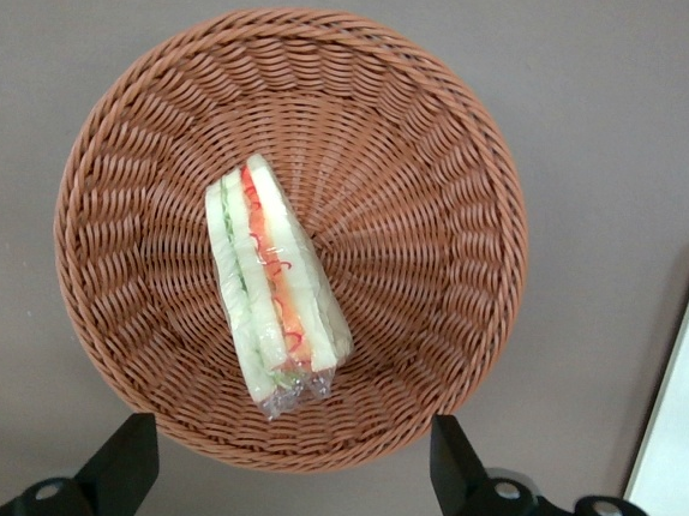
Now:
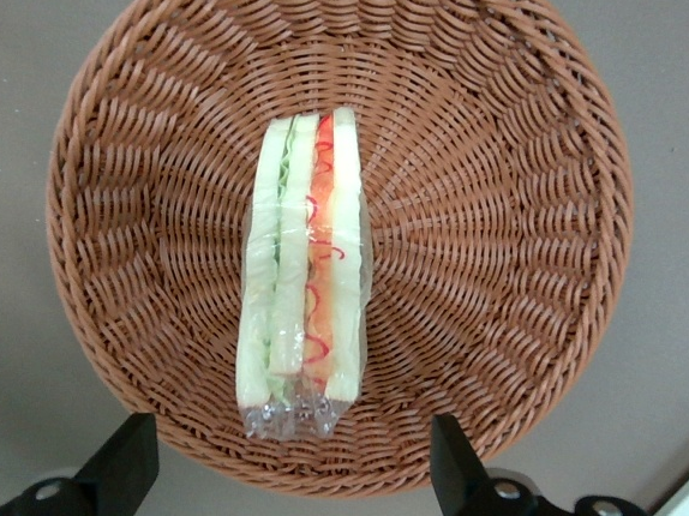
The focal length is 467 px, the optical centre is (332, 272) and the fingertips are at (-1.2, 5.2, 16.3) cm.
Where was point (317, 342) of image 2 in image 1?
[292, 335]
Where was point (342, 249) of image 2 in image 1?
[288, 260]
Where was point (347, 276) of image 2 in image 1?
[297, 279]
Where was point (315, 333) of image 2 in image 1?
[288, 329]
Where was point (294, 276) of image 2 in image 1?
[258, 294]
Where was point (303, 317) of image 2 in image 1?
[277, 322]
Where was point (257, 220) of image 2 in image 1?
[221, 266]
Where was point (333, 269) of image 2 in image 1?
[285, 278]
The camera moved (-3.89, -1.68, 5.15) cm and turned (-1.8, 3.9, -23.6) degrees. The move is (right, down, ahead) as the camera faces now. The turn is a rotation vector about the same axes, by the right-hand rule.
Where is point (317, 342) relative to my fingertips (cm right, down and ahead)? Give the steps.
Match in image 1: (292, 335)
Lens distortion: small
Corrected for the turn = (292, 335) rotated by (1.8, -3.9, 23.6) degrees = (242, 293)
Disparity in x = 242 − 317 = -75 px
Pixels from centre = 242 − 332 = -90 px
Depth = (focal length × move right − pixels from centre × move ahead) ÷ disparity = (467 × (-3.89) − (-90) × 5.15) ÷ (-75) = (-1816.63 − (-463.5)) ÷ (-75) = -1353.13 ÷ (-75) = 18.0 cm
Right of the camera = (x − centre x) × depth ÷ focal length = (317 − 332) × 18.0 ÷ 467 = -0.6 cm
Down from the camera = (y − centre y) × depth ÷ focal length = (342 − 272) × 18.0 ÷ 467 = 2.7 cm
From the fingertips = (right, down, depth) − fingertips = (-0.6, 2.7, 18.0) − (-1.2, 5.2, 16.3) = (0.6, -2.5, 1.7) cm
Between the fingers? no
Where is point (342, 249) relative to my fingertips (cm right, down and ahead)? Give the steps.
Match in image 1: (288, 260)
Lens distortion: small
Corrected for the turn = (288, 260) rotated by (1.8, -3.9, 23.6) degrees = (268, 222)
Disparity in x = 268 − 342 = -74 px
Pixels from centre = 268 − 332 = -64 px
Depth = (focal length × move right − pixels from centre × move ahead) ÷ disparity = (467 × (-3.89) − (-64) × 5.15) ÷ (-74) = (-1816.63 − (-329.6)) ÷ (-74) = -1487.03 ÷ (-74) = 20.1 cm
Right of the camera = (x − centre x) × depth ÷ focal length = (342 − 332) × 20.1 ÷ 467 = 0.4 cm
Down from the camera = (y − centre y) × depth ÷ focal length = (249 − 272) × 20.1 ÷ 467 = -1.0 cm
From the fingertips = (right, down, depth) − fingertips = (0.4, -1.0, 20.1) − (-1.2, 5.2, 16.3) = (1.6, -6.2, 3.8) cm
Between the fingers? no
